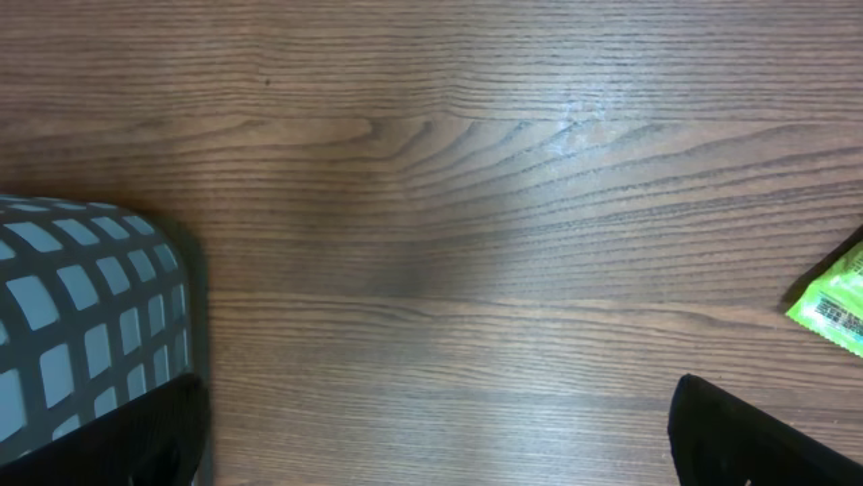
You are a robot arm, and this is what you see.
From the jaws, how far left or right is the black-and-white barcode at pixel [838, 315]?

0.252 m to the right

Tell me whether the jaws would still fall short of the black-and-white barcode at pixel [838, 315] once pushed 0.4 m along their axis. Answer yes or no.

no

